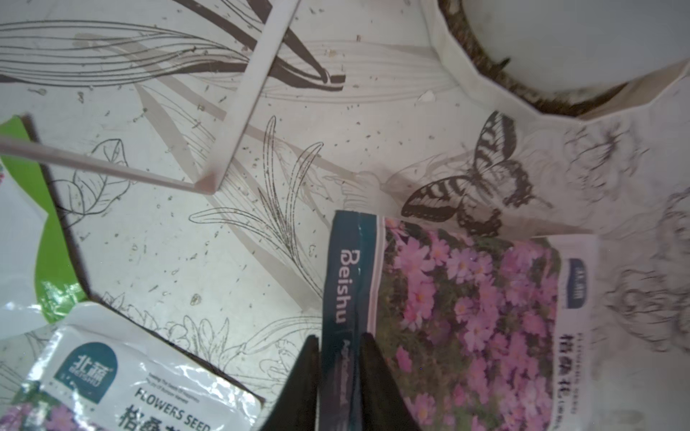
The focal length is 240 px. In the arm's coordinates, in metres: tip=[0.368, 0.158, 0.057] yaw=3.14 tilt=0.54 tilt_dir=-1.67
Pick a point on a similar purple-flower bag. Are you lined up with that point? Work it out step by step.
Similar purple-flower bag: pixel (473, 309)
Going straight down, the gripper lands at: (340, 349)
Offset right in the image ≈ 0.065 m
Offset up in the image ≈ 0.009 m
Image right, in the arm's axes = (cos(yaw), sin(yaw)) = (cos(3.14), sin(3.14)) = (-1.000, 0.002)
Image up, in the arm's axes = (-sin(yaw), cos(yaw)) = (-0.002, -1.000)
Move = offset right × image right + offset up × image up = 0.065 × (-1.000, 0.002) + 0.009 × (-0.002, -1.000) = (-0.065, -0.009) m
Target = tip + move = (0.368, 0.158) + (-0.065, -0.009) = (0.303, 0.149) m
Distance to move = √((-0.065)² + (-0.009)²) = 0.066 m
Lined up (within 0.02 m)? 0.066 ≥ 0.02, so no
